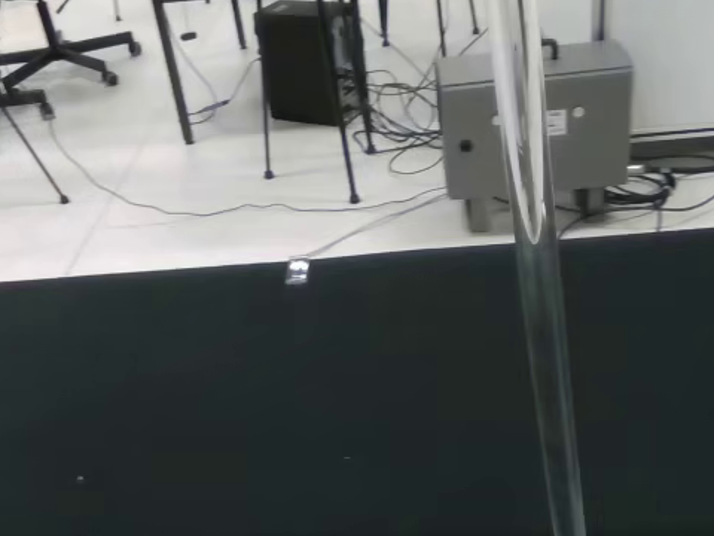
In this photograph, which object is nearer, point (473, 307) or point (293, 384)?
point (293, 384)

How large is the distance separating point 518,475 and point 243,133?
255.3 cm

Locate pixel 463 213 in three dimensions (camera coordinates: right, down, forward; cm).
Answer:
(28.0, -14.3, 239.8)

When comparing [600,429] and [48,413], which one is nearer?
[600,429]

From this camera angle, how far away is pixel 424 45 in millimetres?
3543

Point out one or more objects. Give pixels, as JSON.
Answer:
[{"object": "rod", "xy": [542, 331]}]

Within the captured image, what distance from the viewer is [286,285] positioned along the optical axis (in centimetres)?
78.5

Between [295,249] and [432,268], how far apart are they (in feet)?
5.140

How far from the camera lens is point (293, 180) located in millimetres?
2663

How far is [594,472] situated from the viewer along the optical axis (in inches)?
21.76

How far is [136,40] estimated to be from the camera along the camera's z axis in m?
3.939

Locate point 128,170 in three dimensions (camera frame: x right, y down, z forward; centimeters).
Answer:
(-71.1, -30.4, 284.5)

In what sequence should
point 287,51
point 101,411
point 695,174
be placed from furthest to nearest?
point 287,51
point 695,174
point 101,411

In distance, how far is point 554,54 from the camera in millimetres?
2240

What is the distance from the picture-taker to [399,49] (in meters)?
3.532

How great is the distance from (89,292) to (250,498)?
0.321m

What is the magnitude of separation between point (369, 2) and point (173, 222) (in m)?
1.787

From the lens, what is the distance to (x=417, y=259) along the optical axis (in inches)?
31.44
